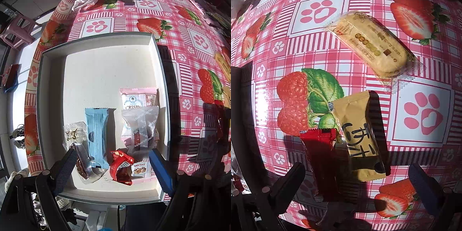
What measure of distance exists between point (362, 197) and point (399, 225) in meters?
0.119

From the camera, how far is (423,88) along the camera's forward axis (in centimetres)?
11.7

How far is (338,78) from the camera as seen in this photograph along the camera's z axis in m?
0.133

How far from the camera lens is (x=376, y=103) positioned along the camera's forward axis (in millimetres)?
129

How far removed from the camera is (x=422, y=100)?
0.119 m

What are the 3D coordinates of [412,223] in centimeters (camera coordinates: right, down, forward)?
(12.3, 20.5, 14.3)

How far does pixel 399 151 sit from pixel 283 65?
0.184 metres

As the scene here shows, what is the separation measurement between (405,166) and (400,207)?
0.273 feet

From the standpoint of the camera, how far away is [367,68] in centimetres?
12.5

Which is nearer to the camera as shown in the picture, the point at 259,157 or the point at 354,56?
the point at 354,56

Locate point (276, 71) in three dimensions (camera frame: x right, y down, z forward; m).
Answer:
(-0.097, -0.062, 0.145)

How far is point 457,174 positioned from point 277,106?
0.948 ft

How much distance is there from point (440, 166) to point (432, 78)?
0.381 feet

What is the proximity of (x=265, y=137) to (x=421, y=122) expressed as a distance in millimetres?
219

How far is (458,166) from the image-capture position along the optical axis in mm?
116

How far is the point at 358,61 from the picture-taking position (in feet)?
0.414

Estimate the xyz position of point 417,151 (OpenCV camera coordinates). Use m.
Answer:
(0.085, 0.041, 0.127)

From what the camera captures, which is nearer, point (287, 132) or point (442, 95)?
point (442, 95)

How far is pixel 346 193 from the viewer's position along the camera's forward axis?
0.152 meters

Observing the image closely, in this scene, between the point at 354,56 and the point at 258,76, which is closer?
the point at 354,56

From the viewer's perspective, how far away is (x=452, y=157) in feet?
0.387
